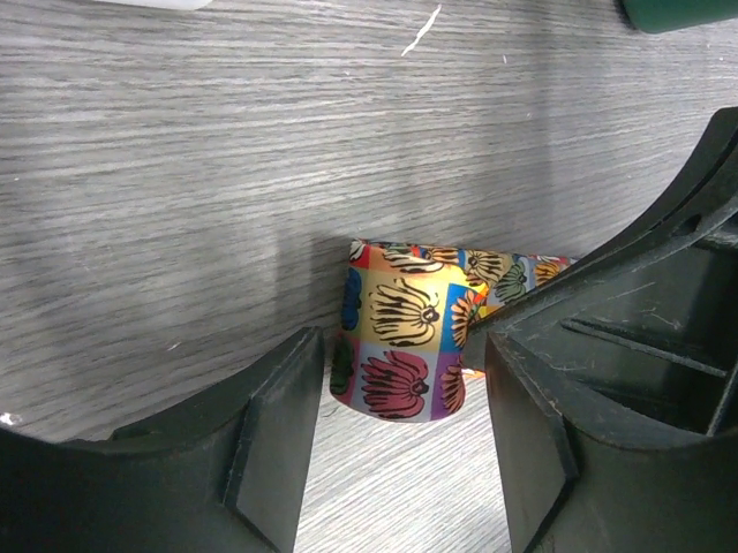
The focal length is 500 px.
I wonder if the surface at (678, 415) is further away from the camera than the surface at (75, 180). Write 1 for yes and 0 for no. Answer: 1
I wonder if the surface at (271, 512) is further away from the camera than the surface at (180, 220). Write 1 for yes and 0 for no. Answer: 0
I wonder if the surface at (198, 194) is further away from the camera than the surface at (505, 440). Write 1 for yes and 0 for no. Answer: 1
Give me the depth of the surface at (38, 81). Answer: 11.3cm
